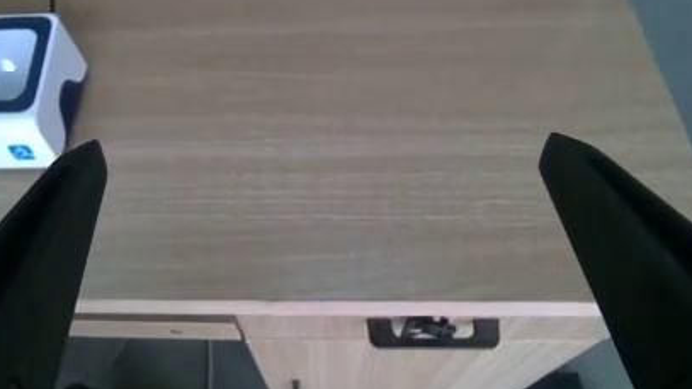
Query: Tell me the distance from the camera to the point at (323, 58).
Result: Estimated at 49 cm.
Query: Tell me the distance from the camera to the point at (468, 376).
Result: Estimated at 67 cm.
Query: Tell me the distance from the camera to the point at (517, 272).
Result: Estimated at 40 cm.
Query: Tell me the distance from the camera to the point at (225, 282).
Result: Estimated at 38 cm.
